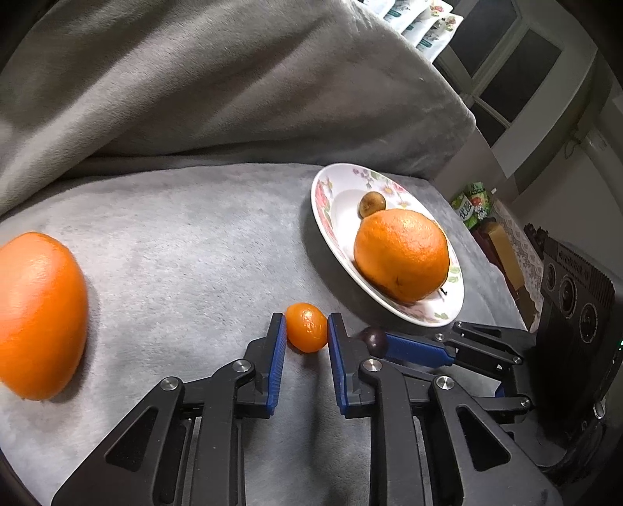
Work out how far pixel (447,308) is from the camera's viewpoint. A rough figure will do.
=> Pixel (447,308) sits about 18 centimeters away.
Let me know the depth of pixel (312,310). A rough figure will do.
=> It's 13 centimeters away.
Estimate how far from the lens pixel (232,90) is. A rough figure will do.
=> About 14 centimeters from the camera.
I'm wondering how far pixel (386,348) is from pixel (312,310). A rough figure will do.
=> Estimated: 6 centimeters.
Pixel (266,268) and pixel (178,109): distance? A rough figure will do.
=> I'd say 14 centimeters.
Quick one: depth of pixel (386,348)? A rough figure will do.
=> I'd estimate 14 centimeters.
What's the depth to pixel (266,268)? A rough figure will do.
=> Depth: 15 centimeters.
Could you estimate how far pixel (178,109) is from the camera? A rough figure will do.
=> I'd estimate 13 centimeters.
